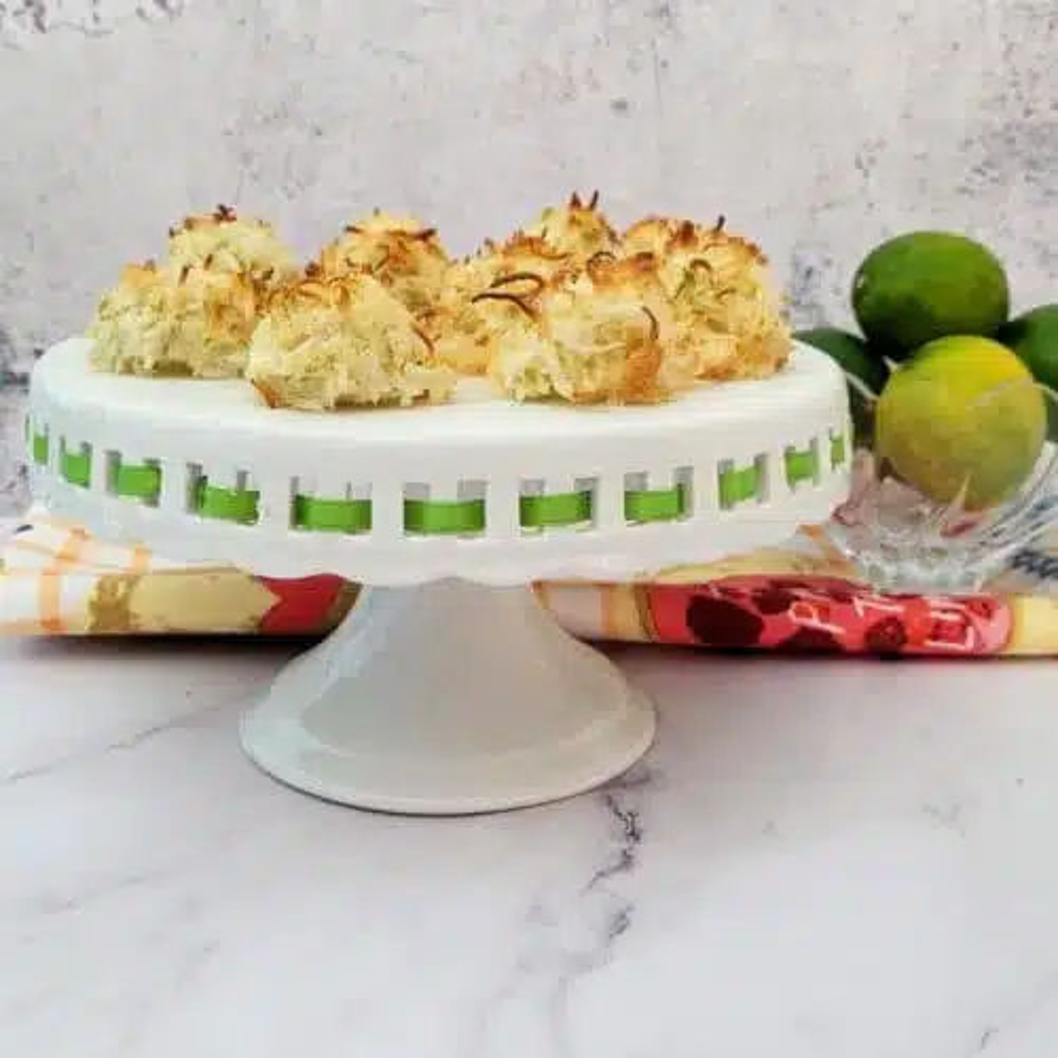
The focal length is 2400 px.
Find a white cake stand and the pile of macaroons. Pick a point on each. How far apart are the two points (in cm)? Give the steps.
White cake stand: at (443, 555), depth: about 65.0 cm
Pile of macaroons: at (451, 309), depth: about 75.8 cm
Difference in the image plane: about 7.6 cm
Depth difference = 75.8 - 65.0 = 10.8 cm
Total distance = sqrt(difference in the image plane^2 + depth difference^2) = sqrt(7.6^2 + 10.8^2) = 13.2 cm
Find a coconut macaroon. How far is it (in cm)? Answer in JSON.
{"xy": [343, 348], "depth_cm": 67.3}
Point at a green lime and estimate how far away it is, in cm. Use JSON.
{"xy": [961, 422], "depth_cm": 85.8}
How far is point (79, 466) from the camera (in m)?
0.688
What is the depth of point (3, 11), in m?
1.146
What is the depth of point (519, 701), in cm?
76.6
